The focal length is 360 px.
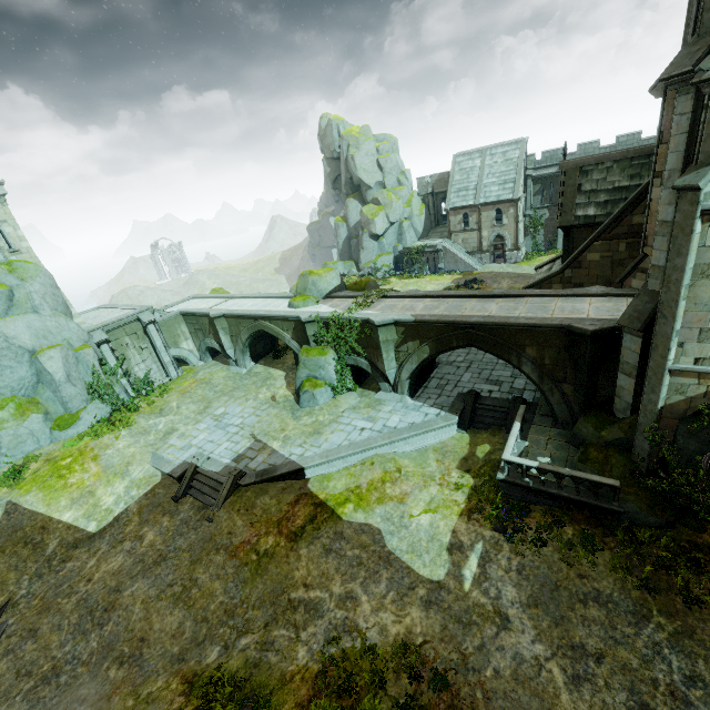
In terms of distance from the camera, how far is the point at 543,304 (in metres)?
16.5

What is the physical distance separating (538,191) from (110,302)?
83853 millimetres

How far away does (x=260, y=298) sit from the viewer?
28.7 m

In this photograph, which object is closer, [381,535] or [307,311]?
[381,535]

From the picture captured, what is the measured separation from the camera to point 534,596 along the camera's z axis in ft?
37.0

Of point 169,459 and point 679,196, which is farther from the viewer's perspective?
point 169,459

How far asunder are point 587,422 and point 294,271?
239 feet

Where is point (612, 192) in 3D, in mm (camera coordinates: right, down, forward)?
(13305, -8384, 18312)

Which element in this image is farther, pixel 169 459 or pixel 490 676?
pixel 169 459

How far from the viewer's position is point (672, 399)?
11.1 m

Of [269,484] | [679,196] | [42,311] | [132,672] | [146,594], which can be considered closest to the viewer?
[679,196]

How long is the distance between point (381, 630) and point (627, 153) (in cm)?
2375

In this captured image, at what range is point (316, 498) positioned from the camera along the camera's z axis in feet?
53.1

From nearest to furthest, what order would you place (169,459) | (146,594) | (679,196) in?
(679,196), (146,594), (169,459)

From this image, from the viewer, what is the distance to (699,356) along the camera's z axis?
33.5ft

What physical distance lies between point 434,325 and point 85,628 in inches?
728

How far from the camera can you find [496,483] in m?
15.0

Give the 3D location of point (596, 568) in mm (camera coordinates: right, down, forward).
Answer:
(7737, 6847, 11383)

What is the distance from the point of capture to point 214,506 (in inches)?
651

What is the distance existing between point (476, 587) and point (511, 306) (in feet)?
38.9

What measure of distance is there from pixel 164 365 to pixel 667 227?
102 feet

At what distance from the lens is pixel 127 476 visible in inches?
746

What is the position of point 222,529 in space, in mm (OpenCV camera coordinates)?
(-5823, 7675, 15594)
